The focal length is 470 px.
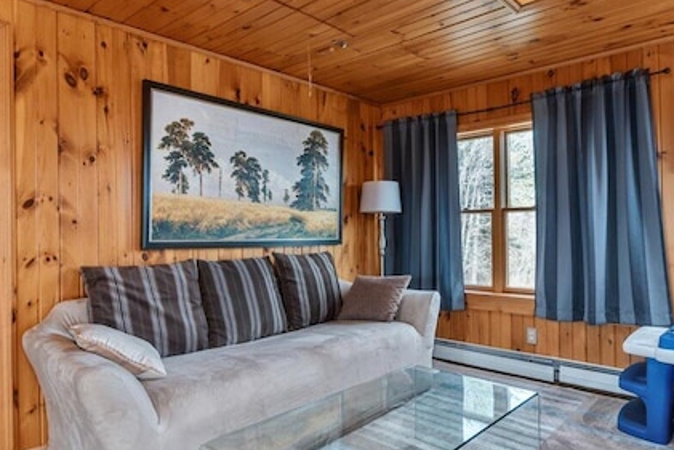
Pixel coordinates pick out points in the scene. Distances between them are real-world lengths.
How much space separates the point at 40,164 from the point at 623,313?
3447mm

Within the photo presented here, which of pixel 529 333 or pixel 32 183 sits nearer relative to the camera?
pixel 32 183

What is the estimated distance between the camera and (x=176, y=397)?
189 centimetres

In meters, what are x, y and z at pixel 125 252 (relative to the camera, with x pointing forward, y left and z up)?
(2.78, 1.19, -0.15)

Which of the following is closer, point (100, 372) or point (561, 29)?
point (100, 372)

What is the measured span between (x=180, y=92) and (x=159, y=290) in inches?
48.4

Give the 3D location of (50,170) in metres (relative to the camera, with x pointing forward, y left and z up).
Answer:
(2.49, 1.44, 0.28)

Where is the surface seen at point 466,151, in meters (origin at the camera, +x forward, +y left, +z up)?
(3.86, -1.11, 0.62)

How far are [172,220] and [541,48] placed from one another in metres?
2.61

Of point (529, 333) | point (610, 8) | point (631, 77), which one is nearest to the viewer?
point (610, 8)

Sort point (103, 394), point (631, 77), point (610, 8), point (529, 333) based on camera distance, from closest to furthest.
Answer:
point (103, 394) → point (610, 8) → point (631, 77) → point (529, 333)

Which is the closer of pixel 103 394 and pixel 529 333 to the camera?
pixel 103 394

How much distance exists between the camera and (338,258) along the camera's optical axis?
4008 millimetres

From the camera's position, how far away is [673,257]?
2.76m

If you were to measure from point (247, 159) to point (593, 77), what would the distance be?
8.08 feet

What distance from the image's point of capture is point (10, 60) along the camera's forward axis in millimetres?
2358

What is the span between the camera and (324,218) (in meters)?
3.84

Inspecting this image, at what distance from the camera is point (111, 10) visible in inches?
100

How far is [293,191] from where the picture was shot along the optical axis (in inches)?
142

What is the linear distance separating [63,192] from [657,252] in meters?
3.44

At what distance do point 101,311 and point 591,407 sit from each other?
282 cm

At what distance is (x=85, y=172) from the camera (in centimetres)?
262

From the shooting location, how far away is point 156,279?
2.59 metres
